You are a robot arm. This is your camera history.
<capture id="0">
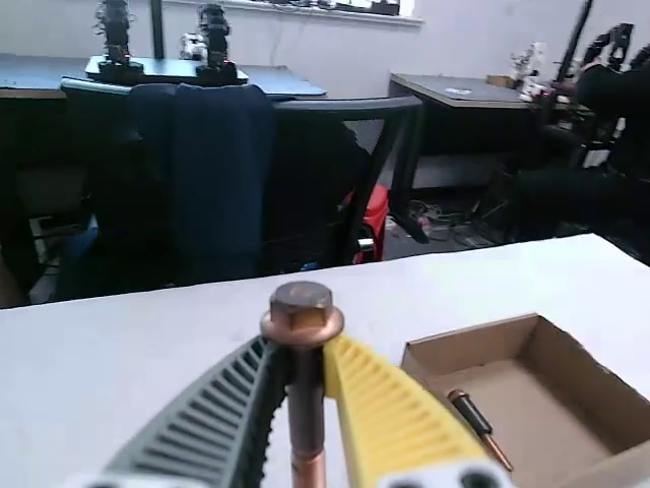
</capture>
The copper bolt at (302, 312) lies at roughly 11 cm from the camera.
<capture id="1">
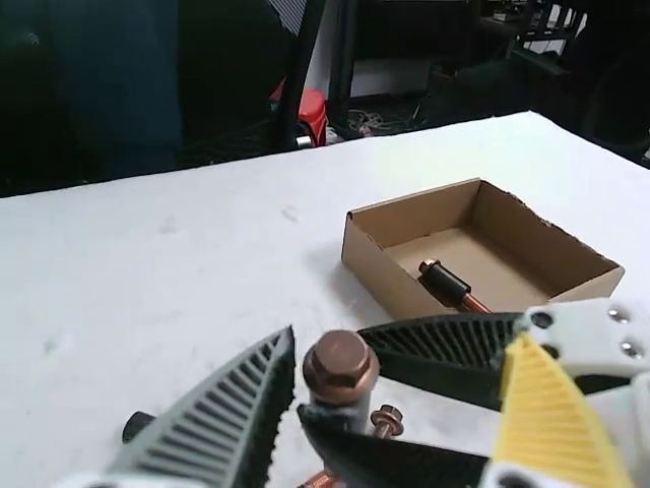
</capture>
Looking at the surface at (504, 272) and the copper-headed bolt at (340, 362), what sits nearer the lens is the copper-headed bolt at (340, 362).
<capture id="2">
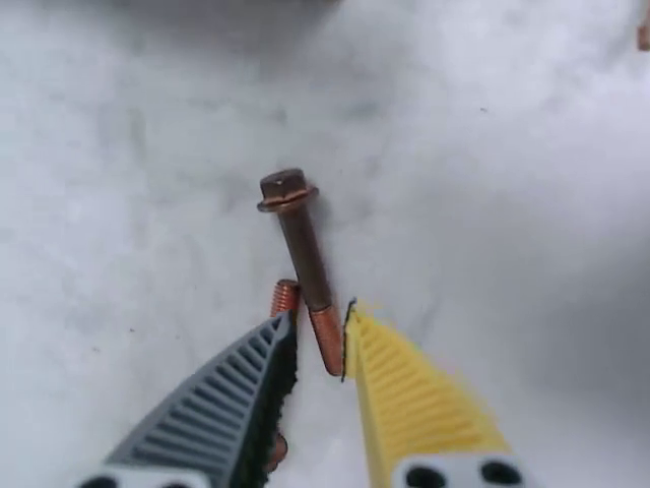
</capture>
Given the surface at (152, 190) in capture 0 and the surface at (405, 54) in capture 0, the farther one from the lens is the surface at (405, 54) in capture 0.
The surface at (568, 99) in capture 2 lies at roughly 14 cm from the camera.
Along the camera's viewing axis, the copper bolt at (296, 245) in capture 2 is 15 cm out.
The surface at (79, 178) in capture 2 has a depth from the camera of 16 cm.
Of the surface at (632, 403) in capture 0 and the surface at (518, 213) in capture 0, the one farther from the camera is the surface at (518, 213) in capture 0.
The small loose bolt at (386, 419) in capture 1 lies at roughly 26 cm from the camera.
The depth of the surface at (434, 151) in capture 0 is 218 cm.
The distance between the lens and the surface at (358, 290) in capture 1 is 36 cm.
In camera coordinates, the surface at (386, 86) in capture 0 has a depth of 221 cm.
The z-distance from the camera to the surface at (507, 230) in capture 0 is 191 cm.
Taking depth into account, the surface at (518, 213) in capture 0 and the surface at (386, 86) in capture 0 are 89 cm apart.
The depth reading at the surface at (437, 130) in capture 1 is 62 cm.
